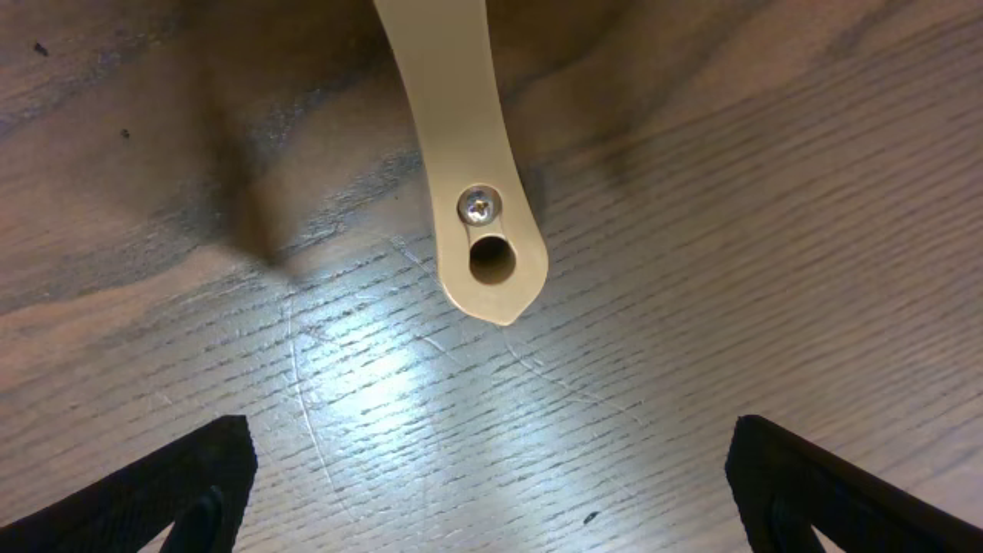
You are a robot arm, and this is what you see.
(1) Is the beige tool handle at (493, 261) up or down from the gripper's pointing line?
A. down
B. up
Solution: B
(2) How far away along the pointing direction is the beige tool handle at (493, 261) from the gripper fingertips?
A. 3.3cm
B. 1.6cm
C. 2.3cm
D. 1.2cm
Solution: A
